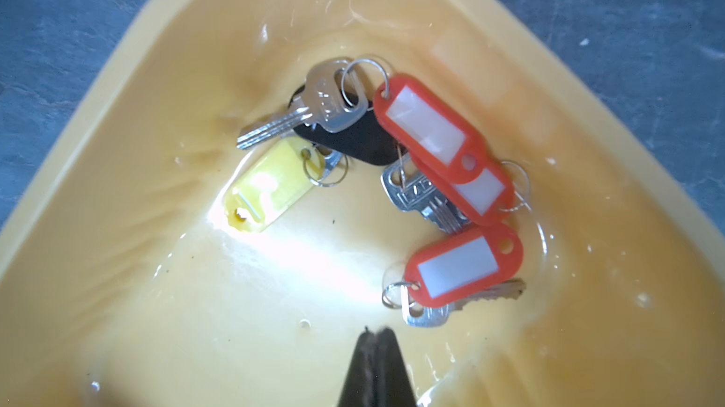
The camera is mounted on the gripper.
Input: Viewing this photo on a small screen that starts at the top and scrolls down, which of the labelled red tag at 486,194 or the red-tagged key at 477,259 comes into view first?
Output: The labelled red tag
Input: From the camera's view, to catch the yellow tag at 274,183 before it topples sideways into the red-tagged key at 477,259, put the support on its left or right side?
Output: Right
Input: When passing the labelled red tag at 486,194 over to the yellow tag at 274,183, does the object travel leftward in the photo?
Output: Yes
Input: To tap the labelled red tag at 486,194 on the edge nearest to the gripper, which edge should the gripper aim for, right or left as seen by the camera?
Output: Left
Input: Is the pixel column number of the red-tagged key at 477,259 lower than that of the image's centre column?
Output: No
